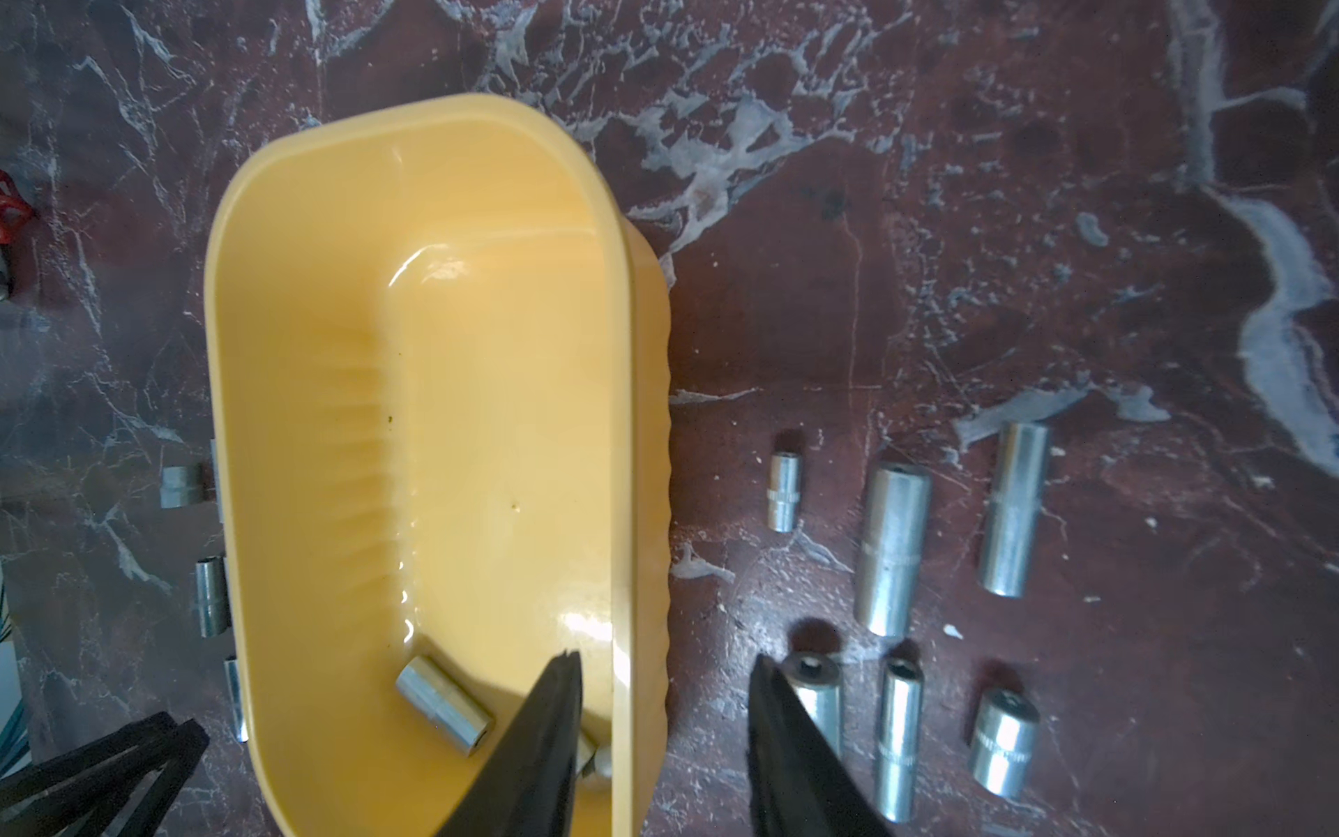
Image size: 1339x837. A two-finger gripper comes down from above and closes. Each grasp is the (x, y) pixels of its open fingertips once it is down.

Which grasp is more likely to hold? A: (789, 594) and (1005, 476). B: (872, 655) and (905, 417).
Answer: B

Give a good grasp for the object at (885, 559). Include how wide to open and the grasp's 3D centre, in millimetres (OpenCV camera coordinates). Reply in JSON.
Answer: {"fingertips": [[824, 527], [958, 555]], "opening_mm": 40, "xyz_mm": [74, 39, 152]}

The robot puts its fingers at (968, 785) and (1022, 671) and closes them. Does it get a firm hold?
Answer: Yes

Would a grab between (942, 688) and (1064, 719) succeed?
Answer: Yes

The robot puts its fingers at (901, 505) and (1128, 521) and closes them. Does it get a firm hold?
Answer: No

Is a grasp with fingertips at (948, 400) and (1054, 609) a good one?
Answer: No

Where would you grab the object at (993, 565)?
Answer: [[996, 639], [1022, 361]]

